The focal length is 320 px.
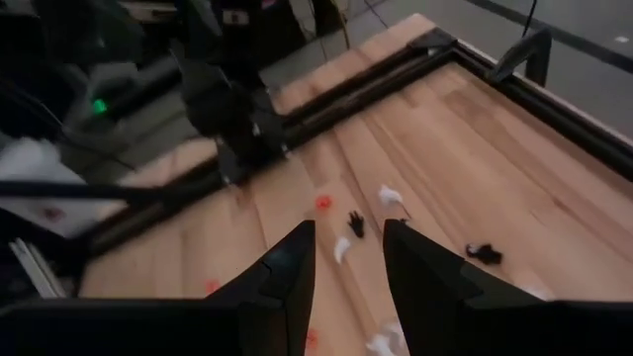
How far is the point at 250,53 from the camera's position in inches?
11.70

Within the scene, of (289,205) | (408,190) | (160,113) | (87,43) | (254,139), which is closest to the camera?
(87,43)

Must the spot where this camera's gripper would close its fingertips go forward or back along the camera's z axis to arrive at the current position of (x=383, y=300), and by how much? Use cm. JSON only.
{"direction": "forward", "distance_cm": 23.6}

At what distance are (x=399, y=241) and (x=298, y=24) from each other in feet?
8.62

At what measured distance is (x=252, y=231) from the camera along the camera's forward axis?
18.49 inches

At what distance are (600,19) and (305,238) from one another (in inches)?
88.41

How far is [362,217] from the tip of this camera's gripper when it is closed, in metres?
0.31

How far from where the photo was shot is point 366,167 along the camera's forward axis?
463 millimetres

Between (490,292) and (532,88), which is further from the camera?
(532,88)

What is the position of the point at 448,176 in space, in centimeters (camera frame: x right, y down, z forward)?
(16.4, -0.3, 40.5)

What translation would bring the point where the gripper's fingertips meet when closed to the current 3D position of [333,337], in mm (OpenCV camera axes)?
(6, 149, 231)

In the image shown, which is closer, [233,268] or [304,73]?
[233,268]

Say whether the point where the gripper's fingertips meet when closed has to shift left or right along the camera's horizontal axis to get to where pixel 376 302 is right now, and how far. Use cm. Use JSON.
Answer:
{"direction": "right", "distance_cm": 5.2}

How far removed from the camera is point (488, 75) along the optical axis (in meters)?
0.46

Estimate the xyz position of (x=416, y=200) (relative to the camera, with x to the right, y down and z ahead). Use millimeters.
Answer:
(123, 26, 401)

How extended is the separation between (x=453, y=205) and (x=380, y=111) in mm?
208

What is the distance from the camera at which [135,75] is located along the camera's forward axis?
83.0 centimetres

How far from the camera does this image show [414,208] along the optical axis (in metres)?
0.40

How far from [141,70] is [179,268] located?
609 mm

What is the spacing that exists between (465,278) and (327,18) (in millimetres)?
2679

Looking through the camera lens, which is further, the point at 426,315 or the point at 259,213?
the point at 259,213

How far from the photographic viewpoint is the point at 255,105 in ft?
1.75

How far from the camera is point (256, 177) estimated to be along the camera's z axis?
53.5 cm

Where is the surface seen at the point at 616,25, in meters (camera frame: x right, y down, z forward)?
(1.449, -0.748, 1.554)

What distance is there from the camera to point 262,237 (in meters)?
0.46

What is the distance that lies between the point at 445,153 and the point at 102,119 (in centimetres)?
83.3

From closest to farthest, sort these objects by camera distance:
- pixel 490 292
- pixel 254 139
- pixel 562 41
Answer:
pixel 490 292 < pixel 254 139 < pixel 562 41
